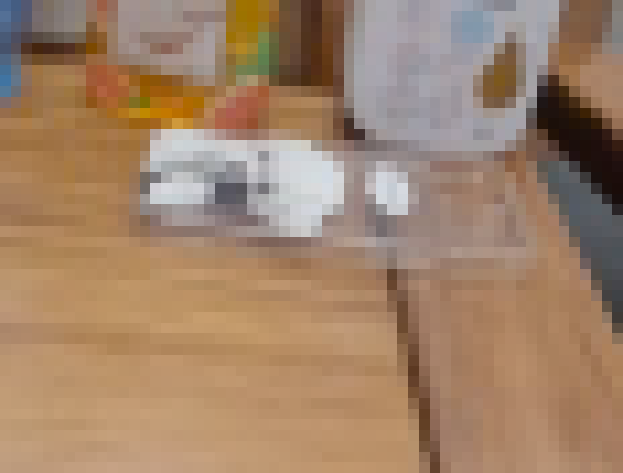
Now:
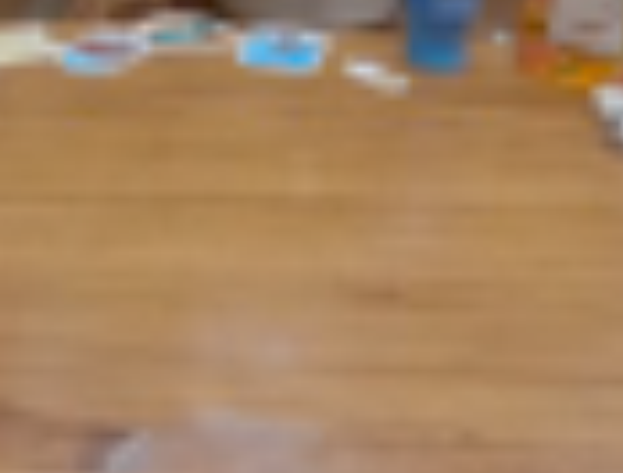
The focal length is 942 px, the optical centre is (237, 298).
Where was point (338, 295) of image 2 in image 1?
out of view
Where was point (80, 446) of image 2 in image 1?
out of view
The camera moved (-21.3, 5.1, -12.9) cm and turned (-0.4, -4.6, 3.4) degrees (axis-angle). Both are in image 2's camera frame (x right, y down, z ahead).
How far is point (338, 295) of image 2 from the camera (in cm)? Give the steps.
Same point in image 1: out of view, so can't triangulate
Depth ≈ 36.4 cm
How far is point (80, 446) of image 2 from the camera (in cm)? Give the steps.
Same point in image 1: out of view, so can't triangulate
Depth ≈ 29.6 cm
